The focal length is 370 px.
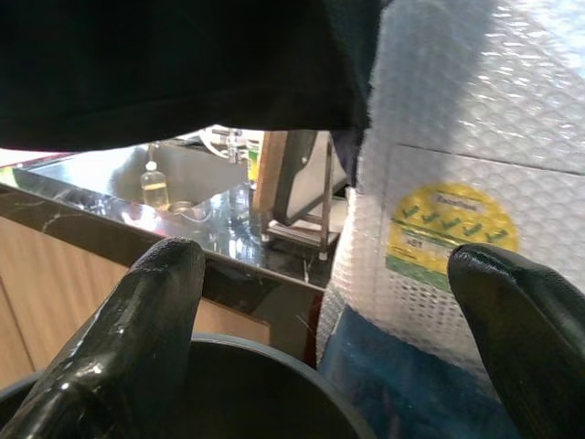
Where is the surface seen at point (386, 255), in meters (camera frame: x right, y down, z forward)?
(0.074, 0.028, 0.286)

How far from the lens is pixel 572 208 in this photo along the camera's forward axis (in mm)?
196

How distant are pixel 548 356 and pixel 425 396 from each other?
299mm

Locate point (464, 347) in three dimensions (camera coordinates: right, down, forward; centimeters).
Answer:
(13.3, 9.8, 27.9)

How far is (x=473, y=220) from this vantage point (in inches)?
9.11

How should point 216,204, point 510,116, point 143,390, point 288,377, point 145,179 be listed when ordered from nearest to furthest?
point 143,390 → point 510,116 → point 288,377 → point 216,204 → point 145,179

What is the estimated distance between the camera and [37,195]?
0.814 meters

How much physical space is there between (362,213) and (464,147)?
9.1cm

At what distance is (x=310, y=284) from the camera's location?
506 millimetres

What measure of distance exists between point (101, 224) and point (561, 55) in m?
0.751

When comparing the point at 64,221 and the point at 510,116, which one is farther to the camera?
the point at 64,221

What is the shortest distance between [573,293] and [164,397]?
0.261ft

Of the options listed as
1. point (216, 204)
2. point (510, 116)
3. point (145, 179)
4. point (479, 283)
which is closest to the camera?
point (479, 283)

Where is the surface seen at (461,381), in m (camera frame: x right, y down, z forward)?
(0.141, 0.134, 0.301)

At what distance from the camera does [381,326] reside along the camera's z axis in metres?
0.329

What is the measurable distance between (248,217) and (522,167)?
539 millimetres

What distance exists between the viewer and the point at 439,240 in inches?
9.89

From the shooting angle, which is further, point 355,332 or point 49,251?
point 49,251

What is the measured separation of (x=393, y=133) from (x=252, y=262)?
361 millimetres

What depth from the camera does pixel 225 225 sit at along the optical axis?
667mm

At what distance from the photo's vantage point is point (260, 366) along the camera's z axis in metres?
0.288

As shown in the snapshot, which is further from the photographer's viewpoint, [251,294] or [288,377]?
[251,294]

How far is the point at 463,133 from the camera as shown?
0.213m
